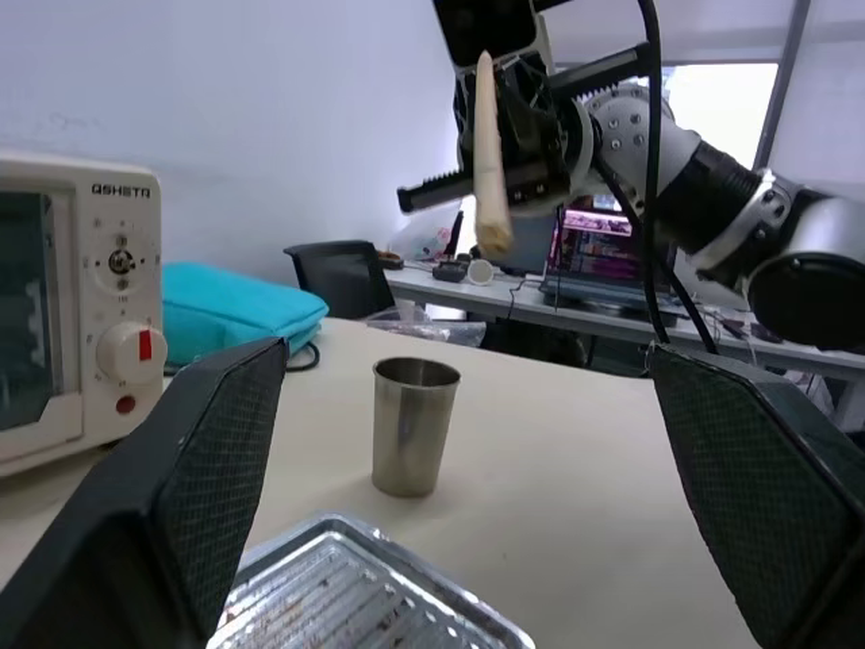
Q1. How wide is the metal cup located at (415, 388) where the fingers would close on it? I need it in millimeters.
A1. 52 millimeters

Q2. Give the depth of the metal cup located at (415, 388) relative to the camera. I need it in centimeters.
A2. 35.9 centimeters

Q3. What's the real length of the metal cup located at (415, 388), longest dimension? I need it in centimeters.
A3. 10.2 centimeters

